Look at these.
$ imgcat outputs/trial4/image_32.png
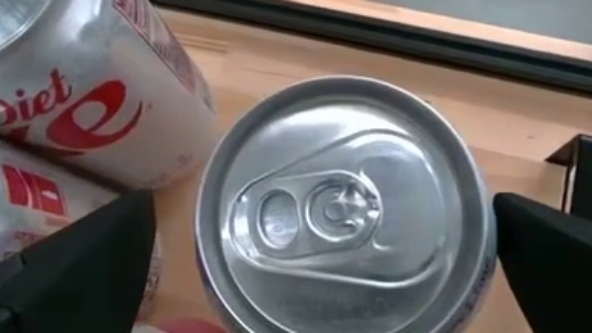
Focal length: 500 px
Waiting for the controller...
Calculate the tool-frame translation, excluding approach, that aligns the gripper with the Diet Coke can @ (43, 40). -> 2.7 inches to the left and 1.3 inches up
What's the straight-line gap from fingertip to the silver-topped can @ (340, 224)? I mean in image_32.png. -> 0.4 inches
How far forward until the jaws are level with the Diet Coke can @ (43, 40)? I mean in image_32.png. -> 0.9 inches
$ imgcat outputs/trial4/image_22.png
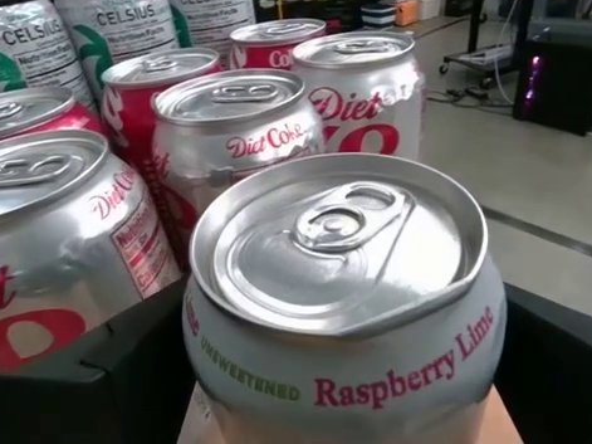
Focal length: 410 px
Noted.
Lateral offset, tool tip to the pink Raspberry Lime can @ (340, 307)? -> 0.2 inches to the left
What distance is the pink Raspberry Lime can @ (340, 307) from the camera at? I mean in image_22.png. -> 2.6 inches
